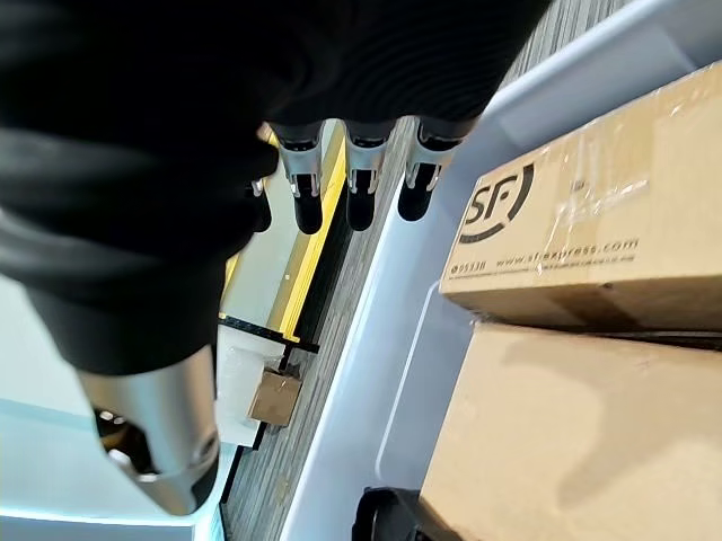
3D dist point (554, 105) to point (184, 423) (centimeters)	38.8
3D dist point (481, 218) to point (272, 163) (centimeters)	36.3
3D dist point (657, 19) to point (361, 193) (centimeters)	25.5
